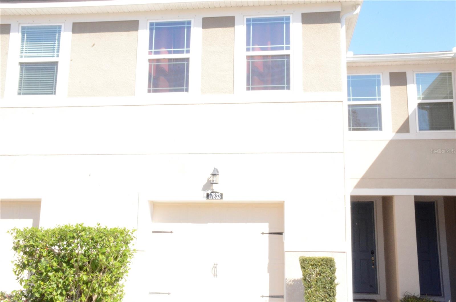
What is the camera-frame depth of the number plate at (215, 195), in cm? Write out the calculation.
Opposite edges: (206, 195), (223, 195)
Actual span parallel to the image plane ≈ 30.1 cm
Span in pixels = 223 - 206 = 17 px
Focal length ≈ 490 px
Depth = focal length × actual span / span in pixels = 490 × 30.1 / 17 = 867.6 cm
